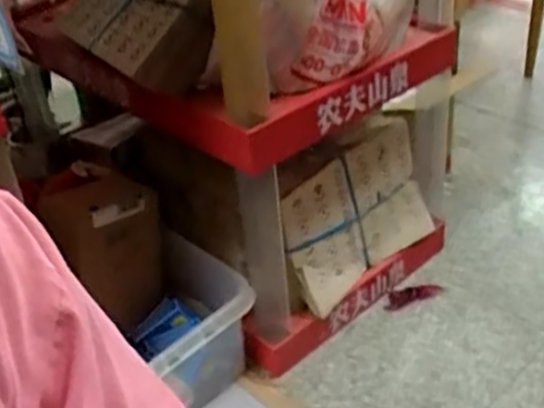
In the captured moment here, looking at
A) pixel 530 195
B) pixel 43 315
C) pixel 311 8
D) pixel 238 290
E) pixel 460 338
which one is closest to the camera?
pixel 43 315

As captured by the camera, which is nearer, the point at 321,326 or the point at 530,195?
the point at 321,326

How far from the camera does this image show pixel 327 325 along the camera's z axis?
122.8 centimetres

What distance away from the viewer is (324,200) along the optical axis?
1204mm

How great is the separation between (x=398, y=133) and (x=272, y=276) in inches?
14.24

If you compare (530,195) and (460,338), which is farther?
(530,195)

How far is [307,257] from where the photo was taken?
1.197m

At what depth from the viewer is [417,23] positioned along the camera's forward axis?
46.81 inches

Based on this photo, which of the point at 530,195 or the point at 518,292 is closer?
the point at 518,292

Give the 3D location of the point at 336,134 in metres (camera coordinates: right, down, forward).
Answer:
(0.113, -0.122, 1.249)

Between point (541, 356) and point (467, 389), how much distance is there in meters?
0.145

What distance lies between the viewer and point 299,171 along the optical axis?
1188 millimetres

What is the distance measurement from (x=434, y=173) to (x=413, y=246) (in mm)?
146

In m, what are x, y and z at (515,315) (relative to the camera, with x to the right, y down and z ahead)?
(0.453, 0.206, 1.327)

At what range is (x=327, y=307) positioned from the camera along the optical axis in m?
1.254

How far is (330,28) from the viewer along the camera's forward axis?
3.215 ft

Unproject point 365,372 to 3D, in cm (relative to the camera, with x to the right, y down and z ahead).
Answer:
(16.0, 28.6, 122.0)

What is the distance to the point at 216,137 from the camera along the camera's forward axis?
0.984m

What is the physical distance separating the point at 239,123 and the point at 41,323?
71.3 centimetres

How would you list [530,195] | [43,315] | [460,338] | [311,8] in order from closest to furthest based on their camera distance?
[43,315] → [311,8] → [460,338] → [530,195]

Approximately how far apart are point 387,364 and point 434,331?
120mm

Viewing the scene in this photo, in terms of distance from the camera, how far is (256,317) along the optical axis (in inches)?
46.28

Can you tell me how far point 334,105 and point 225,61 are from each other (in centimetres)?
22.3
